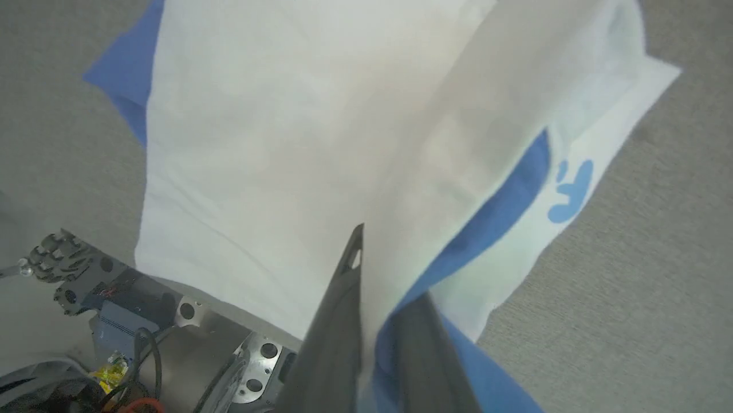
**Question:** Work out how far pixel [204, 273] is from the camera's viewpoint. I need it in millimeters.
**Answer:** Roughly 197 millimetres.

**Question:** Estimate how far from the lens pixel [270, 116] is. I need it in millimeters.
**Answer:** Roughly 156 millimetres from the viewpoint.

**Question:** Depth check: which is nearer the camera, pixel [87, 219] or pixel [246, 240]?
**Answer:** Pixel [246, 240], by the look of it.

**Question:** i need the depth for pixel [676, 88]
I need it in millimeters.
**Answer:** Close to 131 millimetres.

